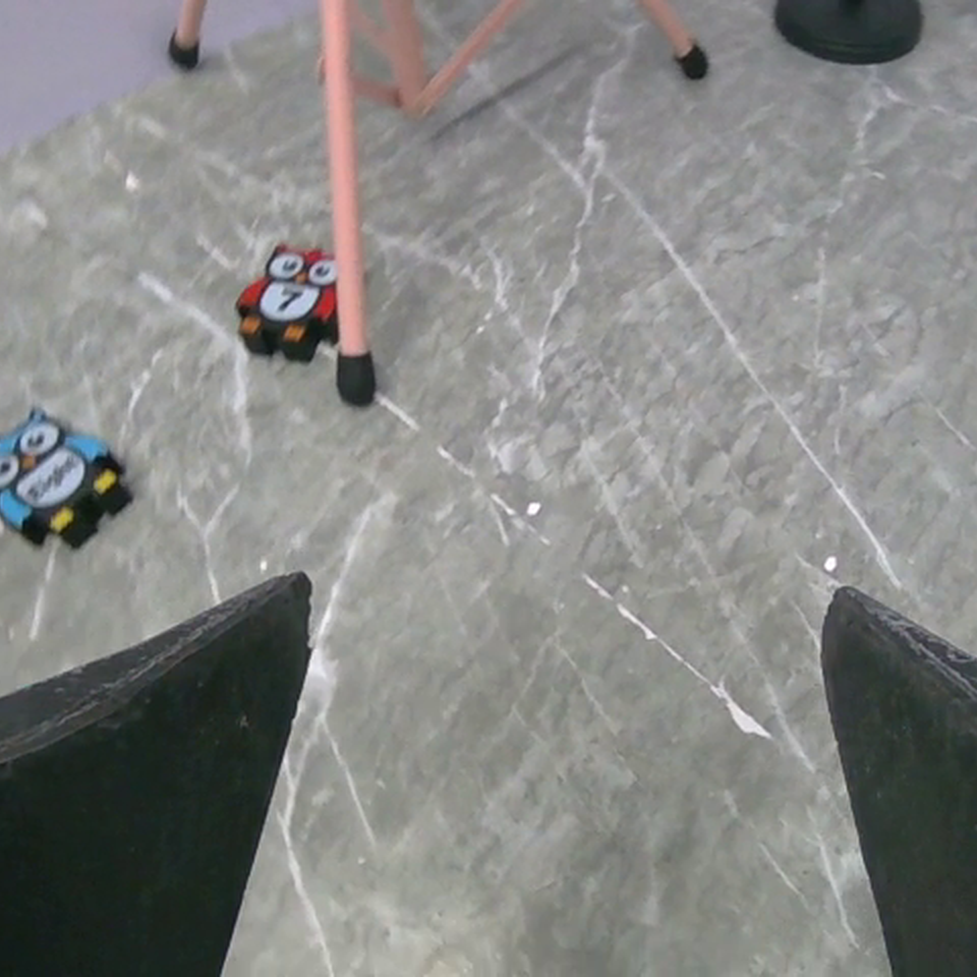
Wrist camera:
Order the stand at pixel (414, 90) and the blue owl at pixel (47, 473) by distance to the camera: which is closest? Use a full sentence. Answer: Of the stand at pixel (414, 90) and the blue owl at pixel (47, 473), the lower depth value goes to the blue owl.
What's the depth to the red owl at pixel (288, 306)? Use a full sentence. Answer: The camera sees the red owl at pixel (288, 306) at a depth of 47.2 cm.
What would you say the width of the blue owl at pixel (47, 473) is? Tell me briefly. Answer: The blue owl at pixel (47, 473) measures 5.4 cm across.
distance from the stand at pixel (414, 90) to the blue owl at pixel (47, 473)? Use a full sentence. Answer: The stand at pixel (414, 90) and the blue owl at pixel (47, 473) sit about 30.0 cm from each other.
